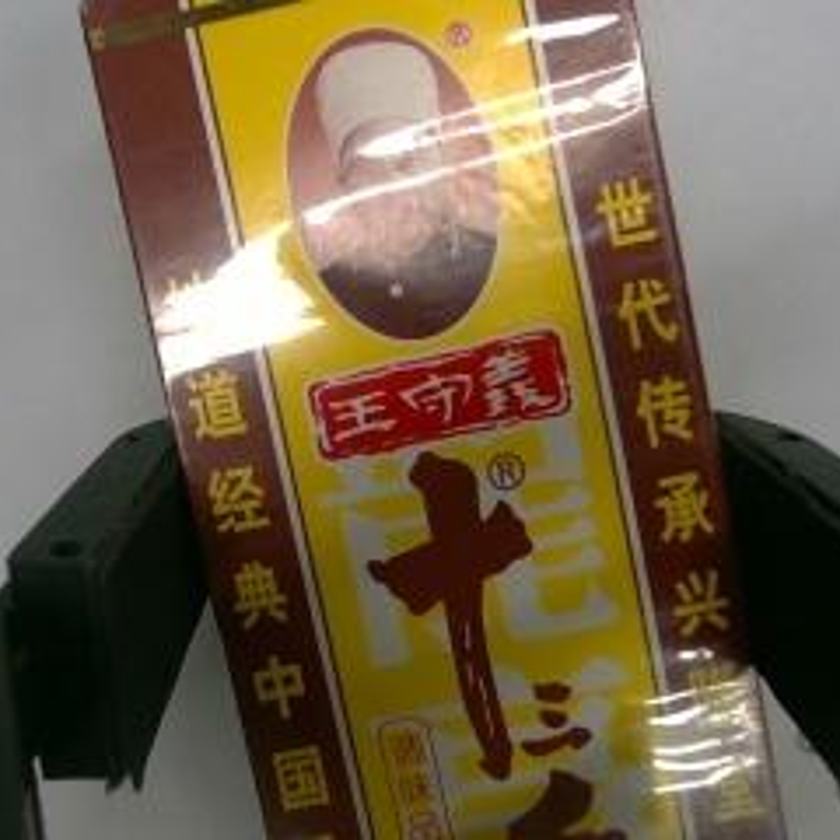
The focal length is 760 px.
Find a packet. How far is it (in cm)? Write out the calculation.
Pixel: (390, 166)
Edges: (188, 466), (696, 368)
Size in the image = √((696 − 188)² + (466 − 368)²) = 517 px
Real size ≈ 5.2 cm
Depth = focal length × real size / size in the image = 760 × 5.2 / 517 = 7.6 cm
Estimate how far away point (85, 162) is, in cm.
10.5
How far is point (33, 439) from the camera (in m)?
0.11
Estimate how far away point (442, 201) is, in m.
0.08
